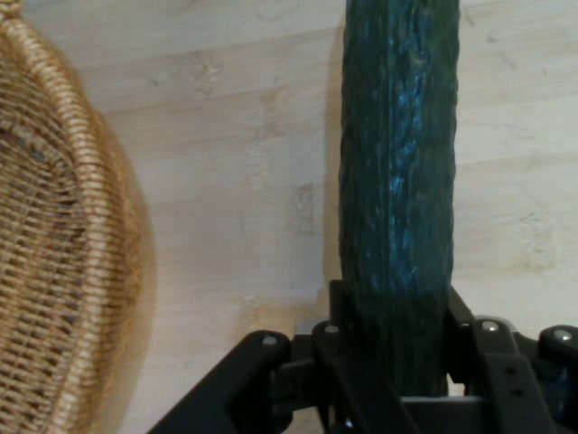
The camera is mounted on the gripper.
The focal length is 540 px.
1. What depth would a depth sensor at the camera report for the point at [7, 279]?
26.0 cm
2. The point at [165, 227] nearer to the lens than the point at [348, 271]? Yes or no?
No
3. Please report the distance between the lens and the cucumber at pixel [396, 180].
14.8 cm
